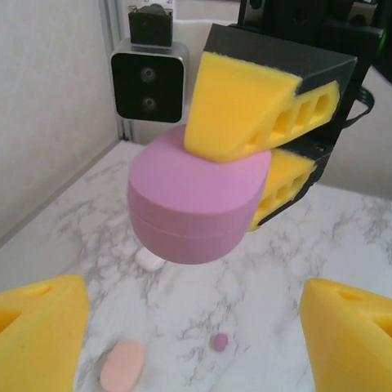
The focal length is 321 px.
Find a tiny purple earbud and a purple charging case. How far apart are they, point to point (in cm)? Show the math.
Tiny purple earbud: at (219, 341), depth ≈ 39.3 cm
Purple charging case: at (193, 199), depth ≈ 8.8 cm
Difference in the image plane ≈ 18.2 cm
Depth difference = 39.3 - 8.8 = 30.5 cm
Straight-line distance = √(difference in the image plane² + depth difference²) = √(18.2² + 30.5²) = 35.5 cm
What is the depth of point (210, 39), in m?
0.11
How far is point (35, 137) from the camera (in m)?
0.58
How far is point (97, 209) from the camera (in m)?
0.60
